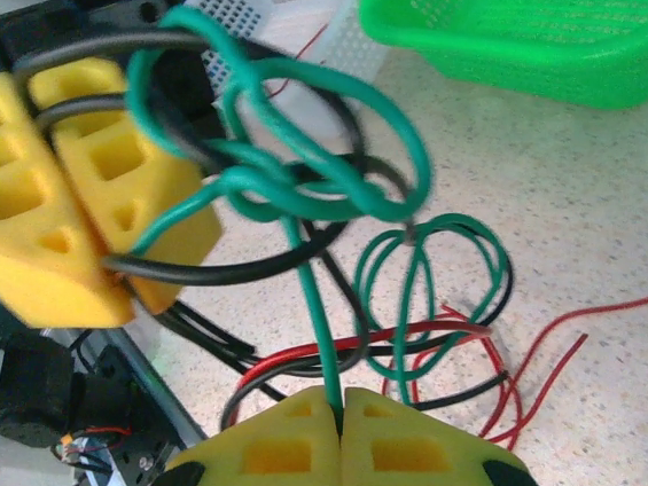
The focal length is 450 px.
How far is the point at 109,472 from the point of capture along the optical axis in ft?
1.57

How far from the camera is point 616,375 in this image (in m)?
0.25

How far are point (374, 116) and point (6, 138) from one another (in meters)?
0.39

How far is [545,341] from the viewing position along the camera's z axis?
0.28 metres

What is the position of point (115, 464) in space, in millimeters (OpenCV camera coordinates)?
(-221, 235, 475)

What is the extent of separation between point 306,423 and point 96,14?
0.13 meters

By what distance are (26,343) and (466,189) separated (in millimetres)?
415

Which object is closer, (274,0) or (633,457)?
(633,457)

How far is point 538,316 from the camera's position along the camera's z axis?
28.5 cm

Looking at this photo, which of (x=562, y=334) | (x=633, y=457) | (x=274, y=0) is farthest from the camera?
(x=274, y=0)

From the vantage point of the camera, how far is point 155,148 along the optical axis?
0.10 metres

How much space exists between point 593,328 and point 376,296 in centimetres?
15.8

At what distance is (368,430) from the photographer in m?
0.07

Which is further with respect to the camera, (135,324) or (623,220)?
(135,324)

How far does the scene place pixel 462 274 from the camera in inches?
12.96

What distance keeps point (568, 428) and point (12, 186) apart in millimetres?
284

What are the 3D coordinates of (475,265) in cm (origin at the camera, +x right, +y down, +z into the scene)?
(11.1, 1.6, 32.6)

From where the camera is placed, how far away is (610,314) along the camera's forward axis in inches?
10.30

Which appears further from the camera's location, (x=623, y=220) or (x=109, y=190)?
(x=623, y=220)

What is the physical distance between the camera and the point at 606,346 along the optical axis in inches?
10.08

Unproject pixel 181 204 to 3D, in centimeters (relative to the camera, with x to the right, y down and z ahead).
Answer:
(-2.9, -0.8, 9.1)

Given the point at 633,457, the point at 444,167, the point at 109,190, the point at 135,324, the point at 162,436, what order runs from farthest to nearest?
the point at 135,324, the point at 162,436, the point at 444,167, the point at 633,457, the point at 109,190

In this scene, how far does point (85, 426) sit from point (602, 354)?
0.44 meters
